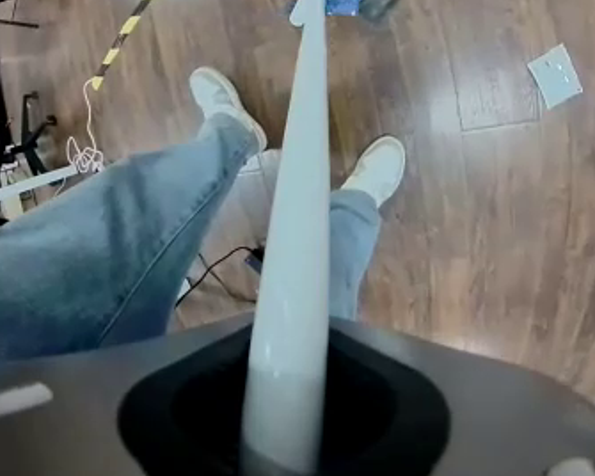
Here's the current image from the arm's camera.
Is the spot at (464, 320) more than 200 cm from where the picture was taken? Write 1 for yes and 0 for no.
0

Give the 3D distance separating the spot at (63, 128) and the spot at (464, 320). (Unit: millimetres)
Best guess: 2014 mm.

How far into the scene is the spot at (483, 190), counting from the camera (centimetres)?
I'd say 50.2 cm.

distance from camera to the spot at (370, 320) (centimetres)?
Estimated at 81.1 cm.

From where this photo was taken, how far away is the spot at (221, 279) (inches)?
Somewhere near 40.4 in.

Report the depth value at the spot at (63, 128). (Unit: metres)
It's 1.139 m away.

